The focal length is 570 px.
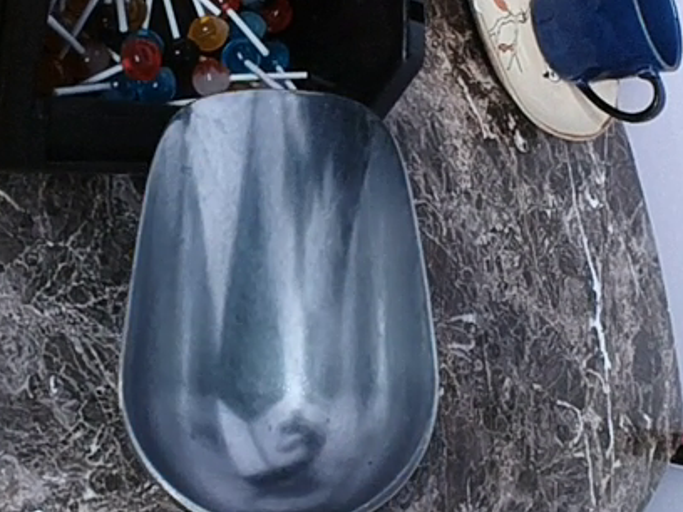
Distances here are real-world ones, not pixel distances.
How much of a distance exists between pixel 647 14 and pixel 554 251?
0.629 feet

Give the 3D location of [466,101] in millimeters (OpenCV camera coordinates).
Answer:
(78, -95, 343)

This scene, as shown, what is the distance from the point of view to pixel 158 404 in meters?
0.101

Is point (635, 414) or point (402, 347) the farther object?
point (635, 414)

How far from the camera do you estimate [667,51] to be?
0.352 m

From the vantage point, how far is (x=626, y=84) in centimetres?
47.8

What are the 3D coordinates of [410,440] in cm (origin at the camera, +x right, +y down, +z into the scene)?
(1.3, 3.4, 10.3)

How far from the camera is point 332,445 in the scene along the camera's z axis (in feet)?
0.356

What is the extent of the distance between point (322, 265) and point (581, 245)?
1.170 ft

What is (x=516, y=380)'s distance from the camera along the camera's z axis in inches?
14.70

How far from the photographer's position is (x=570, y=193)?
0.414m

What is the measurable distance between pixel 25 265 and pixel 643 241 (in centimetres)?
51.2

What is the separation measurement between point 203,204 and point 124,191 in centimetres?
11.0

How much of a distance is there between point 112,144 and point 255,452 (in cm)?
10.3

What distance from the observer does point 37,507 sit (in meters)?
0.192

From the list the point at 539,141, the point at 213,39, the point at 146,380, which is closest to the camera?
the point at 146,380

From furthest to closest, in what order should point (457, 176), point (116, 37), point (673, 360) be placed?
point (673, 360) > point (457, 176) > point (116, 37)

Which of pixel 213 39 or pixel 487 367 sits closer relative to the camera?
pixel 213 39

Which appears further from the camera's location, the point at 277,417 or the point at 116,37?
the point at 116,37

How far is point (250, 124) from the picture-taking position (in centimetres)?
13.4

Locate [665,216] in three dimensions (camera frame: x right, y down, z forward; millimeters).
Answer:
(330, -41, 522)

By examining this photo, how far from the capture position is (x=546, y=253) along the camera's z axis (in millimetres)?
393

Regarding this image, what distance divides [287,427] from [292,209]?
48 millimetres
